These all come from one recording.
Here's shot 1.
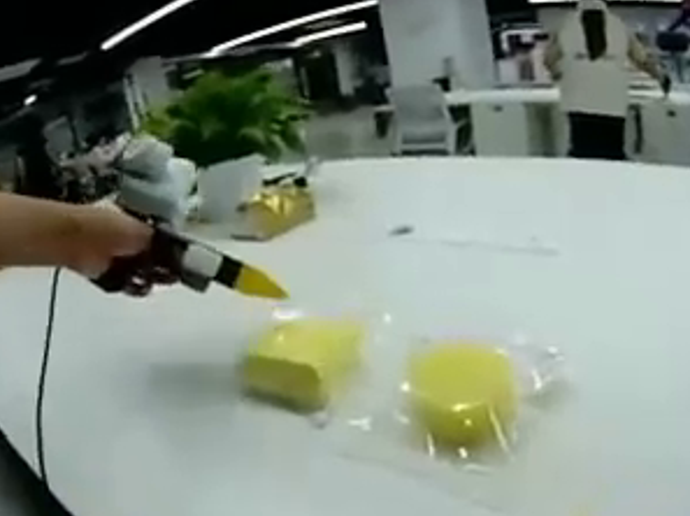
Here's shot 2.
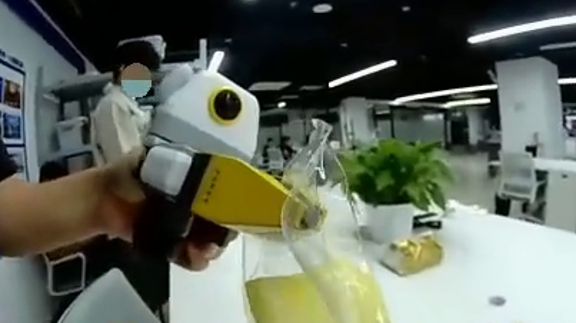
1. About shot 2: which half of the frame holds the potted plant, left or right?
right
